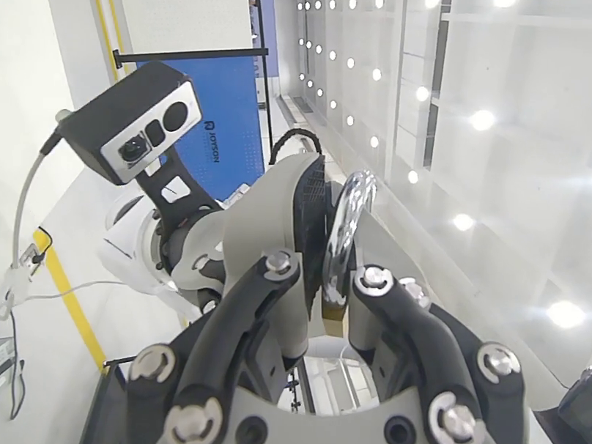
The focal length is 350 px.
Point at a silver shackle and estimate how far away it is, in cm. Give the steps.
Position in the image: (351, 215)
Endpoints: (327, 301), (363, 171)
Apparent span = √((363 - 327)² + (301 - 171)²) = 135 px
True span ≈ 4.7 cm
Distance = focal length · true span / apparent span = 350 · 4.7 / 135 = 12.2 cm
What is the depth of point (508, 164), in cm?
485.2
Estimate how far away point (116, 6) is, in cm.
246.4
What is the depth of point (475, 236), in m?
5.48
